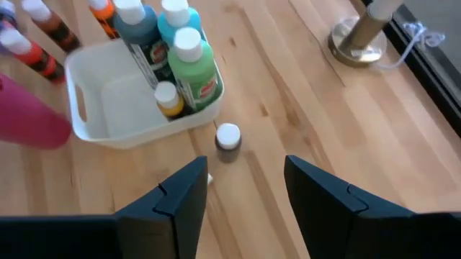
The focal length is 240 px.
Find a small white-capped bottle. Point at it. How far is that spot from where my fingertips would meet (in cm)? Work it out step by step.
Where the fingertips would meet: at (252, 167), depth ≈ 10.9 cm
Small white-capped bottle: at (229, 137), depth ≈ 26.6 cm
Ahead = object depth − fingertip depth = 26.6 − 10.9 = 15.7 cm
Right of the fingertips ≈ -1.1 cm
Down from the fingertips ≈ -0.8 cm
Straight-line distance = √(ahead² + right² + down²) = √(15.7² + (-1.1)² + (-0.8)²) = 15.8 cm
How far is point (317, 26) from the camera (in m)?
0.441
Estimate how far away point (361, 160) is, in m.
0.358
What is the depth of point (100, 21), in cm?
37.1
